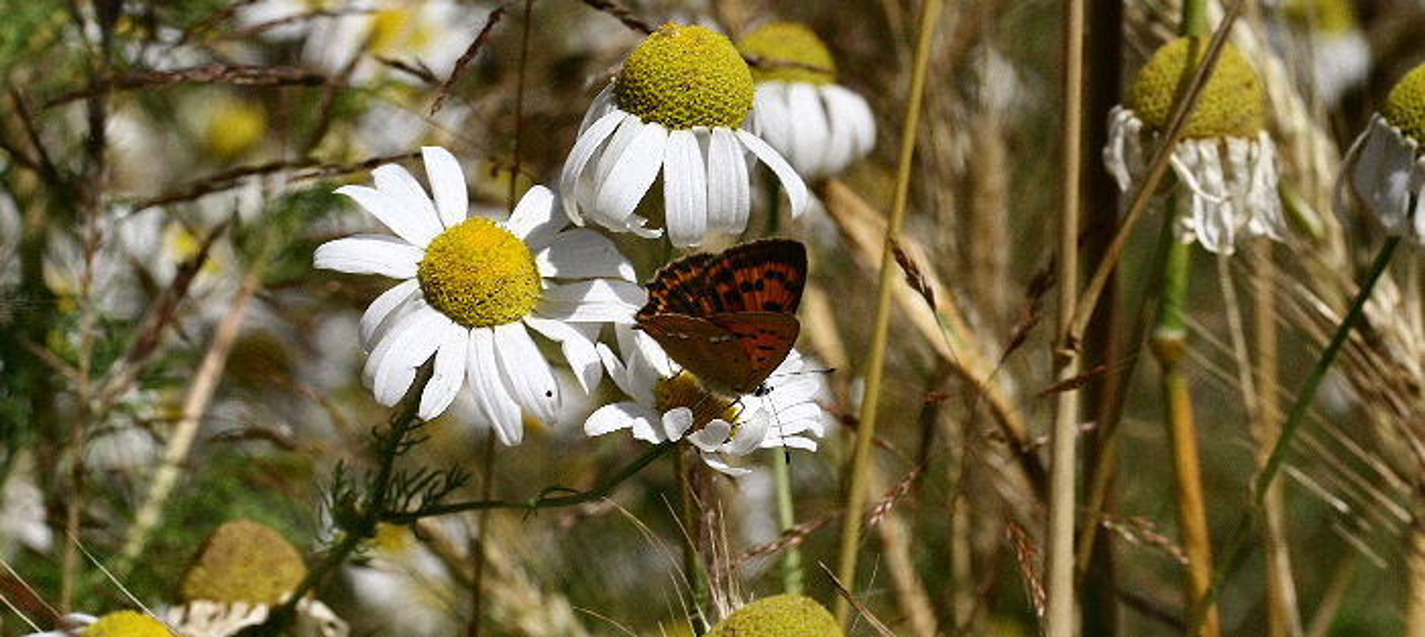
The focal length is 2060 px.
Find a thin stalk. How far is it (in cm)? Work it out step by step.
Location: (786, 522)
Endpoints: (778, 450), (794, 593)
Size in the image = √((794 − 778)² + (593 − 450)²) = 144 px
Physical size ≈ 1.9 cm
Distance from the camera = focal length × physical size ÷ size in the image = 2060 × 1.9 ÷ 144 = 27.2 cm
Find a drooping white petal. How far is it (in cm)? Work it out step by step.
Location: (685, 190)
Endpoints: (682, 131), (689, 247)
Size in the image = √((689 − 682)² + (247 − 131)²) = 116 px
Physical size ≈ 1.3 cm
Distance from the camera = focal length × physical size ÷ size in the image = 2060 × 1.3 ÷ 116 = 23.1 cm
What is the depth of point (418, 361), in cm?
22.9
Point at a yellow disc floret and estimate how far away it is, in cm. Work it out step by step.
Location: (685, 80)
Endpoints: (619, 76), (750, 84)
Size in the image = √((750 − 619)² + (84 − 76)²) = 131 px
Physical size ≈ 1.5 cm
Distance from the camera = focal length × physical size ÷ size in the image = 2060 × 1.5 ÷ 131 = 23.6 cm
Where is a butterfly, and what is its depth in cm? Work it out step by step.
Location: (727, 312)
Endpoints: (664, 351), (805, 265)
Size in the image = √((805 − 664)² + (351 − 265)²) = 165 px
Physical size ≈ 1.9 cm
Distance from the camera = focal length × physical size ÷ size in the image = 2060 × 1.9 ÷ 165 = 23.7 cm
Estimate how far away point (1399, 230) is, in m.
0.245
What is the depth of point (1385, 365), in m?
0.285
